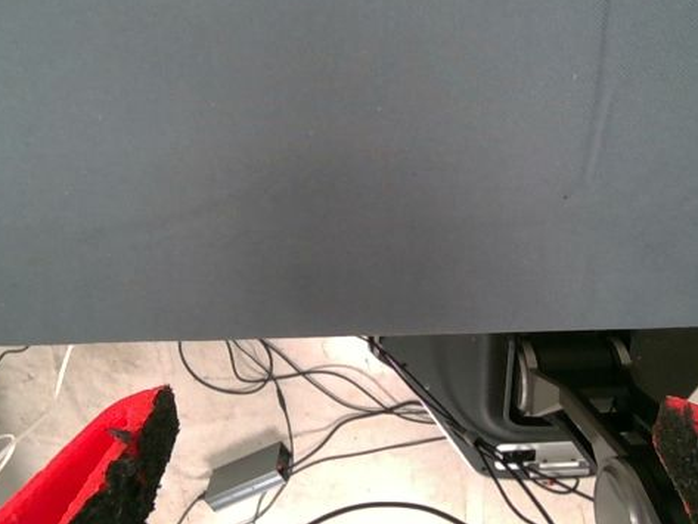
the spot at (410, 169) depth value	0.241 m.
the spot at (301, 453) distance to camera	1.495 m.
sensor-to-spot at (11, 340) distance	0.272 m.
